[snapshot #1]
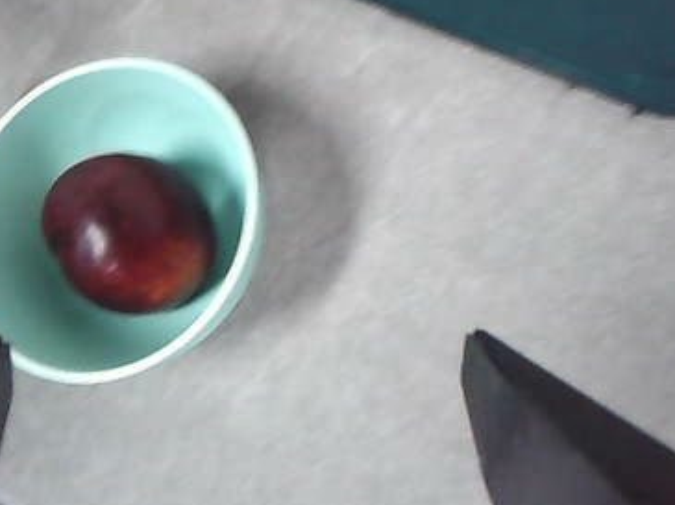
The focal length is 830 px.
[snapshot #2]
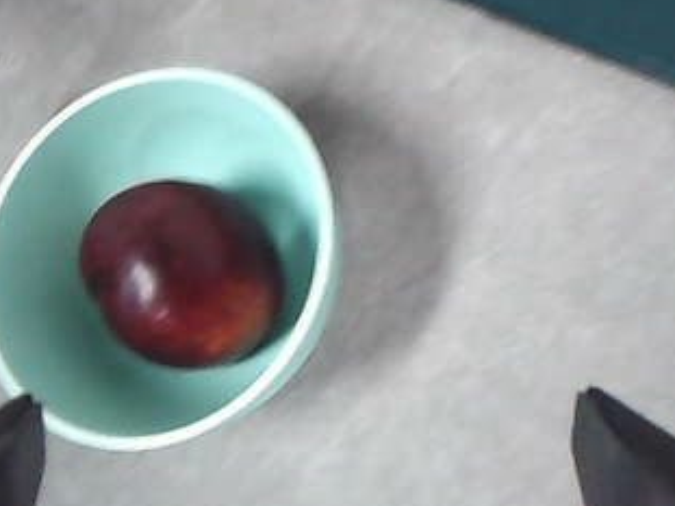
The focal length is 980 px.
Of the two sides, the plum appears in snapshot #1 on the left.
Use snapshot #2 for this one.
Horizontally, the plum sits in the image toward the left.
